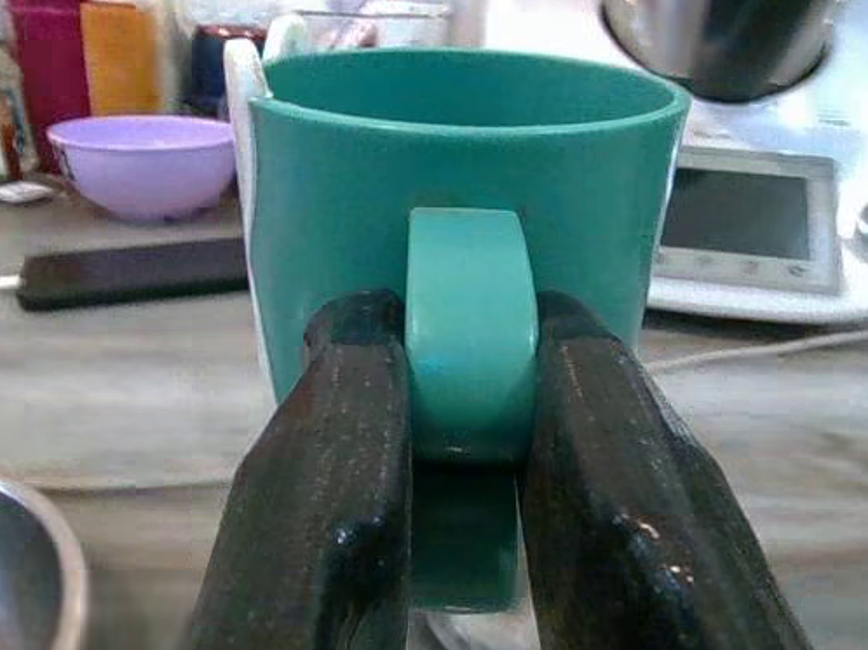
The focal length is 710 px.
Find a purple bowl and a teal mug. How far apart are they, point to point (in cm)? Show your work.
Purple bowl: at (142, 166), depth ≈ 49.4 cm
Teal mug: at (467, 180), depth ≈ 9.2 cm
Gap in the image plane ≈ 21.2 cm
Depth gap = 49.4 − 9.2 = 40.2 cm
Distance = √(gap in the image plane² + depth gap²) = √(21.2² + 40.2²) = 45.4 cm
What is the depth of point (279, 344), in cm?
12.5
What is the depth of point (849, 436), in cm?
30.7
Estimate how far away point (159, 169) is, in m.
0.50
